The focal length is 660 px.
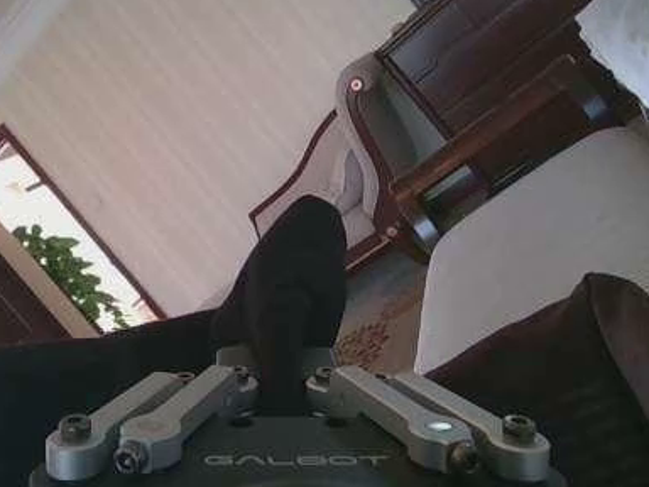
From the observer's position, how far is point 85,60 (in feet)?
12.09

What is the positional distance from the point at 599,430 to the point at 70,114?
154.30 inches

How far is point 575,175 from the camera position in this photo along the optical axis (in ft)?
4.13

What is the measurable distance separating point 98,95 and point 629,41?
10.952 feet

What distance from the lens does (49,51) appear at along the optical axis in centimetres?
370.9

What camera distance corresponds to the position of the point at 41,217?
13.850 ft

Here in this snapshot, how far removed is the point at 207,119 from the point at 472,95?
1.50m

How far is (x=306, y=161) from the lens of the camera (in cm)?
359.0

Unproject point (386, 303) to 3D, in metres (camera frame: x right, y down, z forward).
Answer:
(0.260, 0.258, 2.951)

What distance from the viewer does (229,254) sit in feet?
12.91

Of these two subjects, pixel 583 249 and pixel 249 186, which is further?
pixel 249 186

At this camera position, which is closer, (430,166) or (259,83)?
(430,166)

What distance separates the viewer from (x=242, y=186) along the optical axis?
3.77 metres

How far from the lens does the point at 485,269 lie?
1.17m

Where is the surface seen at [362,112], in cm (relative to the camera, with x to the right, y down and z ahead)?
(15.4, -54.6, 277.6)

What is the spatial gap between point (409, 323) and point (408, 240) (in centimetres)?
46.1

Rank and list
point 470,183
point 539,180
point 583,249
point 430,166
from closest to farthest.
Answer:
point 583,249 → point 539,180 → point 430,166 → point 470,183

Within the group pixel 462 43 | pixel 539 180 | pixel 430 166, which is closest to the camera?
pixel 539 180

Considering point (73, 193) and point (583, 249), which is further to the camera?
point (73, 193)

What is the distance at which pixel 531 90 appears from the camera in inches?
58.39

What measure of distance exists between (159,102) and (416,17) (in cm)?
158.5

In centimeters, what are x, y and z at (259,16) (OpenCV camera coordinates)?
(-34.2, -119.9, 342.2)

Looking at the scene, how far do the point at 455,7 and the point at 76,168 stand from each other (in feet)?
7.95
